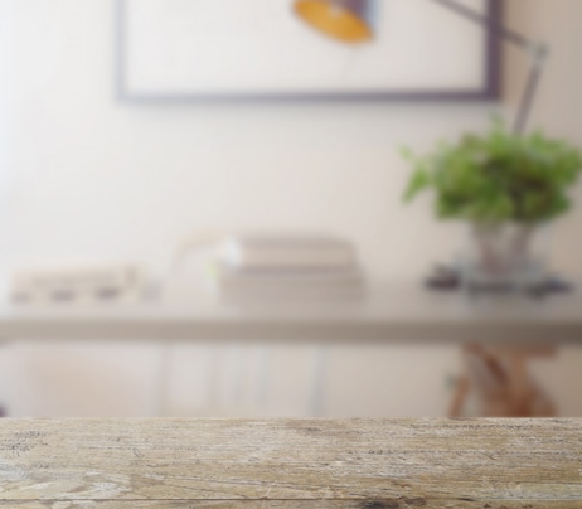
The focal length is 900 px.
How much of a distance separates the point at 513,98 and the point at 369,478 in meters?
2.09

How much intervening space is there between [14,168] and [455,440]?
2.15 meters

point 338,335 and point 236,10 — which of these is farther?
point 236,10

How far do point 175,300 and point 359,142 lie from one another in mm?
923

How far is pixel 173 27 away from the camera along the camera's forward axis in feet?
7.49

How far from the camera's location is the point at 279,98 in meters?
2.29

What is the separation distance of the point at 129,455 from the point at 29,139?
211 centimetres

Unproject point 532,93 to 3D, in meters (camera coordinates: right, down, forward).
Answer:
(0.59, -0.39, 2.21)

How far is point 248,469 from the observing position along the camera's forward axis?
0.34 m

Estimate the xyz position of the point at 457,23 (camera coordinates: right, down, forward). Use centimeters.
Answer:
(42, -58, 227)

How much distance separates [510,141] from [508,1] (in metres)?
0.77

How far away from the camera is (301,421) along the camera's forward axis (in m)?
0.39

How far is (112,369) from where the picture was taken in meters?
2.42

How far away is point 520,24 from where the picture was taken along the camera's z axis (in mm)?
2269

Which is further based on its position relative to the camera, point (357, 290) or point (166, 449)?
point (357, 290)

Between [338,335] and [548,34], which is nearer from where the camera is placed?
[338,335]

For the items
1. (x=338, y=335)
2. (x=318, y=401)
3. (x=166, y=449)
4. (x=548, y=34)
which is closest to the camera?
(x=166, y=449)

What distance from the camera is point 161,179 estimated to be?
2341mm

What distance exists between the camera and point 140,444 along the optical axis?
0.36 m

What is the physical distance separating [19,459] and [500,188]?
4.50ft

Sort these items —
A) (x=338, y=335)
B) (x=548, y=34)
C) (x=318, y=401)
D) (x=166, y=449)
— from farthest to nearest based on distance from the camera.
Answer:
(x=548, y=34), (x=318, y=401), (x=338, y=335), (x=166, y=449)

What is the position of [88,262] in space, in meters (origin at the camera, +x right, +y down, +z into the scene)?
(-0.37, 0.02, 1.62)

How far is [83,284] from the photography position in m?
1.58
